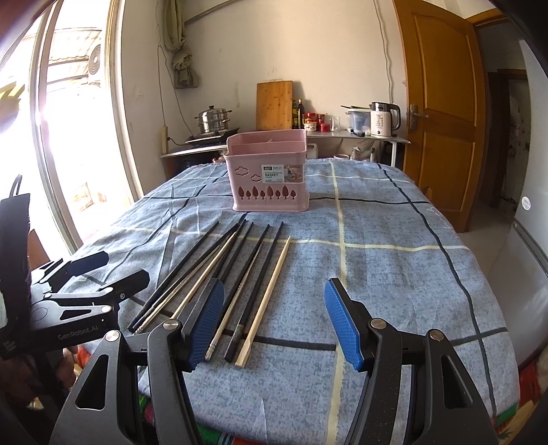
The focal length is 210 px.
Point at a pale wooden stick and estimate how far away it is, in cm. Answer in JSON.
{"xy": [246, 348], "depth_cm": 16.6}
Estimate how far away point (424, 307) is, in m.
0.17
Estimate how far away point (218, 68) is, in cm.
144.6
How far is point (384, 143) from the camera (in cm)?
145.1
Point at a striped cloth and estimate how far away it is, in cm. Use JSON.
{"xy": [370, 230], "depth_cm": 30.1}
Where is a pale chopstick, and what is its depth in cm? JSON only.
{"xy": [240, 288], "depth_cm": 23.3}
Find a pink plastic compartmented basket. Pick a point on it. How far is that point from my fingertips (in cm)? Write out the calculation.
Where the fingertips would meet: at (274, 288), depth ≈ 12.9 cm
Pink plastic compartmented basket: at (265, 163), depth ≈ 34.9 cm
Ahead = object depth − fingertip depth = 34.9 − 12.9 = 22.0 cm
Right of the fingertips ≈ -1.3 cm
Down from the fingertips ≈ -15.1 cm
Straight-line distance = √(ahead² + right² + down²) = √(22.0² + (-1.3)² + (-15.1)²) = 26.7 cm
